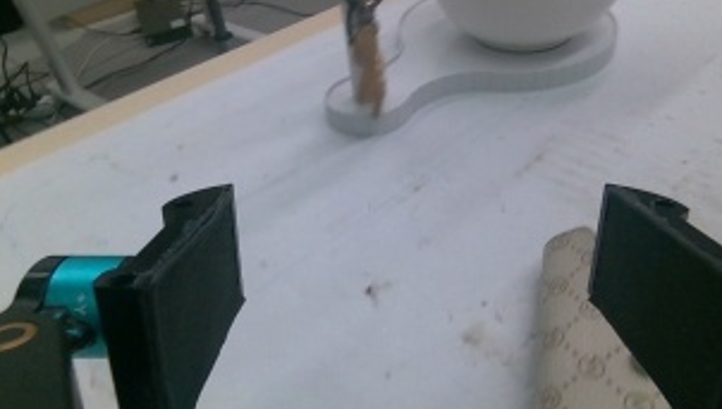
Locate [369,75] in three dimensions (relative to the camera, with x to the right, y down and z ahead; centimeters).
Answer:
(0.5, -7.7, 31.1)

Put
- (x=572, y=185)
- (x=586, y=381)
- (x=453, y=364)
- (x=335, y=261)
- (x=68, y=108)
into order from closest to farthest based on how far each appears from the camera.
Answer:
(x=586, y=381) < (x=453, y=364) < (x=335, y=261) < (x=572, y=185) < (x=68, y=108)

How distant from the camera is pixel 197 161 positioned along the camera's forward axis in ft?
1.092

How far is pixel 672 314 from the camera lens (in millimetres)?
82

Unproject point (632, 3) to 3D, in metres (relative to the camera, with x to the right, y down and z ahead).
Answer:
(0.235, -0.174, 0.446)

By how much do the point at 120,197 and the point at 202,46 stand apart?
1788 millimetres

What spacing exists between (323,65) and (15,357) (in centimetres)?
37.2

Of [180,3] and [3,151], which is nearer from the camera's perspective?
[3,151]

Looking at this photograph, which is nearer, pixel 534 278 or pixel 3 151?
pixel 534 278

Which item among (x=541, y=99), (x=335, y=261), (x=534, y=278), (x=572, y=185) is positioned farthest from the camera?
(x=541, y=99)

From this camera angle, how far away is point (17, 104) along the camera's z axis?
165.7 centimetres

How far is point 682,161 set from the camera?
28.7cm

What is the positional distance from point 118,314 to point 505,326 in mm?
181

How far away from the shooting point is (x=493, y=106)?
1.133 ft

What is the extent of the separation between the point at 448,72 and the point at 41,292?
0.316m

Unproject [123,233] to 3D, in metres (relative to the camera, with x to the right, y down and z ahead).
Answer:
(-0.131, 0.016, 0.289)

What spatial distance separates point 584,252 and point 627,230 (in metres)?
0.122

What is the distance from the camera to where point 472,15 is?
0.349m

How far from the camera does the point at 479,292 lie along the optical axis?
0.771ft

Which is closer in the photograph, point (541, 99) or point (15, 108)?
point (541, 99)

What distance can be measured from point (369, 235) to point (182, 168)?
136mm

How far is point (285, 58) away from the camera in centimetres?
42.6

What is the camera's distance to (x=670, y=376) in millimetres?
83
